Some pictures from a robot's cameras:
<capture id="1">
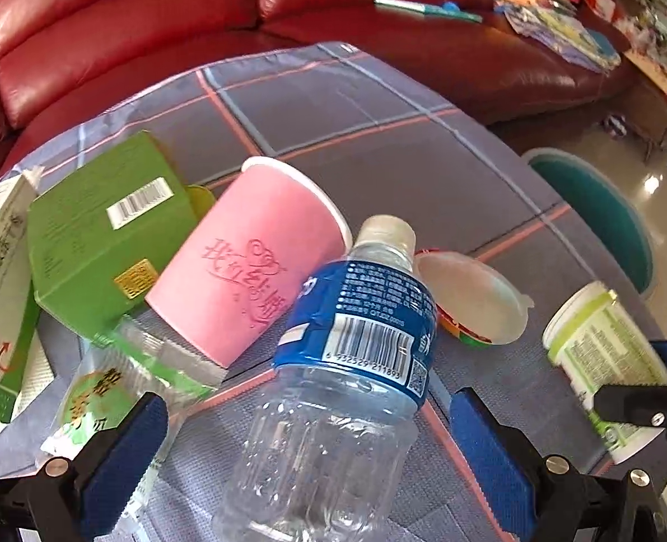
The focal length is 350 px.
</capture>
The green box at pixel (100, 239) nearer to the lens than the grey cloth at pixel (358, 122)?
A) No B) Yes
B

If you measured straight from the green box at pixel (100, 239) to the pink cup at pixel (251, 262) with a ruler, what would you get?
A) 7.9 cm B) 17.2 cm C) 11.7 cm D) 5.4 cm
A

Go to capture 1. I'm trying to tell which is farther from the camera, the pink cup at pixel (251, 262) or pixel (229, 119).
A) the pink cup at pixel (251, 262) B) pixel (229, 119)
B

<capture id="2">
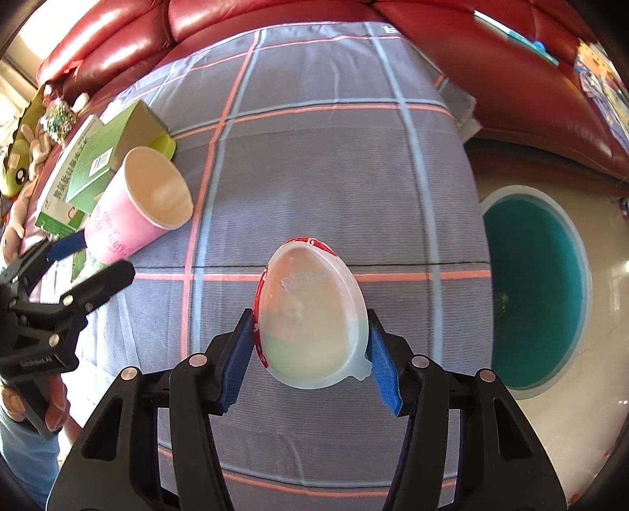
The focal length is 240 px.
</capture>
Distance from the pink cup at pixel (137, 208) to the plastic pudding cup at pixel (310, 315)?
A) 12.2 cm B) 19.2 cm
A

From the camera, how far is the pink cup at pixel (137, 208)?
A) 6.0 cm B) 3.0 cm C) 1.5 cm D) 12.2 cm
D

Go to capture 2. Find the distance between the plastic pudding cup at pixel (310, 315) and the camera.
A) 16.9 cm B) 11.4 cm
B

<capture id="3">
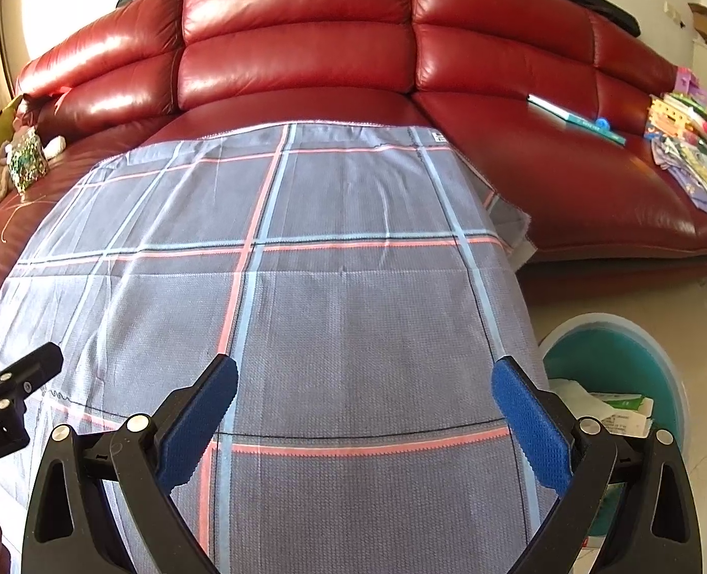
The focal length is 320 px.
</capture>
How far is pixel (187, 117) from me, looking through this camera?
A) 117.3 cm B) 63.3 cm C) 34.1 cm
B

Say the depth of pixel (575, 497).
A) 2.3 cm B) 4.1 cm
B

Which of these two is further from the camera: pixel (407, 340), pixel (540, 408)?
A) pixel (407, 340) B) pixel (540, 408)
A

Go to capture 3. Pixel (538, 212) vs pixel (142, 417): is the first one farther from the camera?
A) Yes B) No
A

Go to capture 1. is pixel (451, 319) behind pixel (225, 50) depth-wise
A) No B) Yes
A

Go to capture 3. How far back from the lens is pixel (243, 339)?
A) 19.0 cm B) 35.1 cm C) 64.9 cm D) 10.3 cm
A

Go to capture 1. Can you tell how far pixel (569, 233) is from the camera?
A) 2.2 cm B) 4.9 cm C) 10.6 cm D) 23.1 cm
D

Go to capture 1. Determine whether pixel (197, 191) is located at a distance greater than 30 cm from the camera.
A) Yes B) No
B

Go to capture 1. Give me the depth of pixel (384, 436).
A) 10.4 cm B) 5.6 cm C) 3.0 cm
A

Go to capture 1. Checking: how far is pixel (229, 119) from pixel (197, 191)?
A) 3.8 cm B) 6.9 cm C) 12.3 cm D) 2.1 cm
C

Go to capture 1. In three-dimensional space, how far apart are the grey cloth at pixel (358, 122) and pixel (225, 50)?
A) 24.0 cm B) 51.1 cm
B

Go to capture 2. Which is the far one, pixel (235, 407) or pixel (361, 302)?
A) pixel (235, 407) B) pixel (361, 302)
A

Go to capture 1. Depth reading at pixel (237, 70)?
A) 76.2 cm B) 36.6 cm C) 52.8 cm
B

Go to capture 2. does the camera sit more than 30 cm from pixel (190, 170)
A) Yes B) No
B

